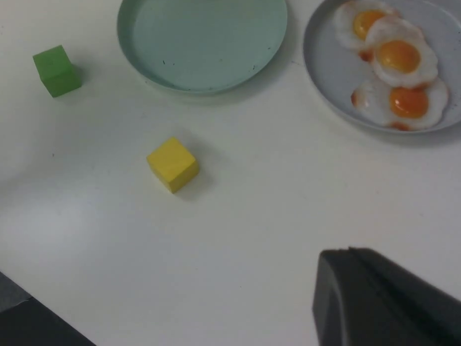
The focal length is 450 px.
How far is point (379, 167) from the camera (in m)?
0.440
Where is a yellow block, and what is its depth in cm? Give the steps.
Pixel: (172, 163)
Opposite edges: (159, 147), (187, 182)
Span in the image = √((187 - 159)² + (182 - 147)²) = 45 px
Physical span ≈ 4.4 cm
Distance = focal length · physical span / span in the image = 450 · 4.4 / 45 = 44.0 cm
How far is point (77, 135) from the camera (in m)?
0.487
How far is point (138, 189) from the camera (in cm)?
45.8
